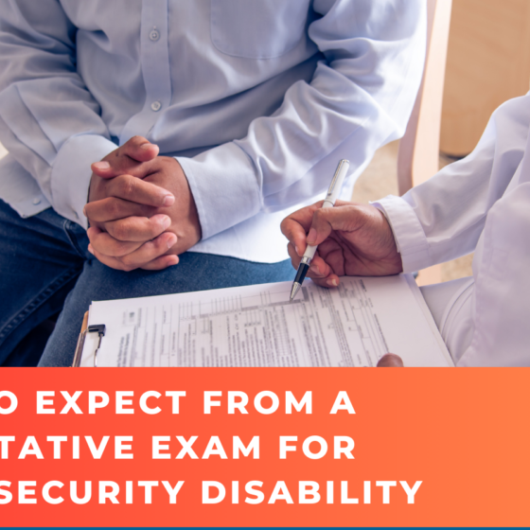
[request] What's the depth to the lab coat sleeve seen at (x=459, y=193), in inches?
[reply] Looks like 23.6 in.
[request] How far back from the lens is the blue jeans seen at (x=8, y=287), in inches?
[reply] Looks like 28.2 in.
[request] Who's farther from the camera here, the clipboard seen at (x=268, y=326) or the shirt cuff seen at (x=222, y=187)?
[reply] the shirt cuff
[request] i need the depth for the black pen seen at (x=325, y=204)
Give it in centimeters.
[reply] 58.2 cm.
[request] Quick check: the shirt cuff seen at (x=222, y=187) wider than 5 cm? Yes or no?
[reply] yes
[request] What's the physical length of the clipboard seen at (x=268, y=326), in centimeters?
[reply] It comes to about 27.7 cm.
